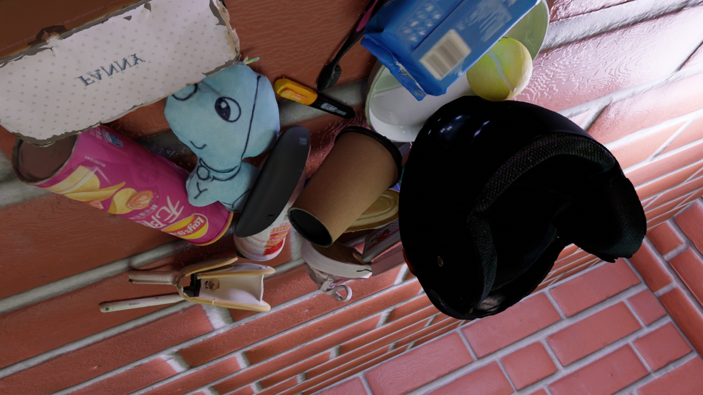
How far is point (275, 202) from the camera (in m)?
0.58
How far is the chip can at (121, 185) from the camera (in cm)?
47.5
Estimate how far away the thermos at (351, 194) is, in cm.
58.1
